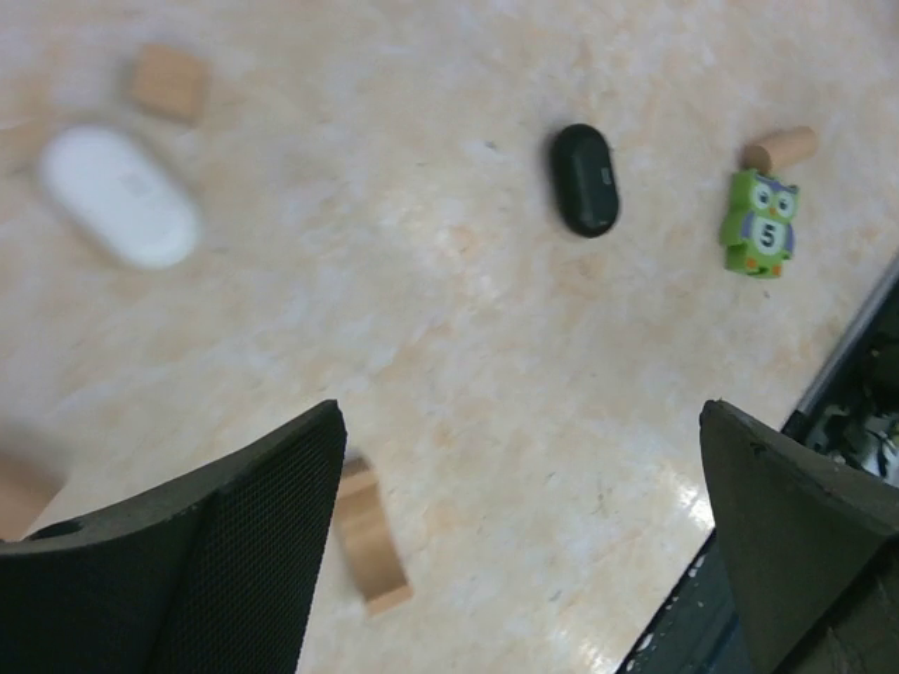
Do you know how far the fingertips are from the arched wooden block near (358, 516), in centimetres? Tell me briefly.

roughly 20.8 cm

